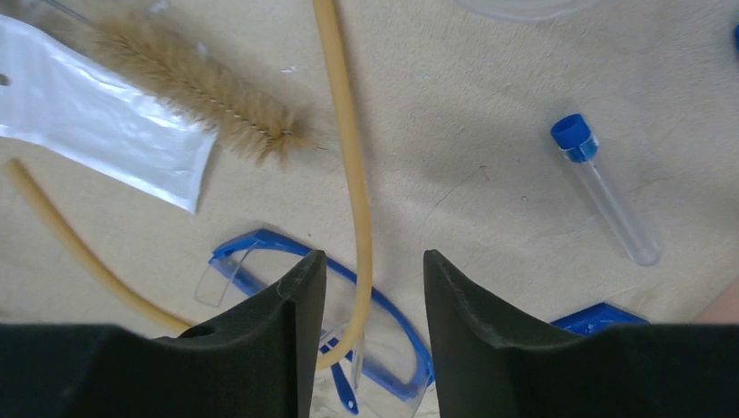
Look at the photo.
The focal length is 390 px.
the point at (4, 262) depth from viewpoint:
23.9 cm
the white packet seen at (90, 121) camera range:
18.2 cm
depth to the bristle brush seen at (197, 81):
16.9 cm
camera range to the point at (450, 74):
15.6 cm
sensor-to-blue-capped test tube seen at (606, 193) distance:
17.1 cm
camera depth of the point at (647, 229):
17.7 cm
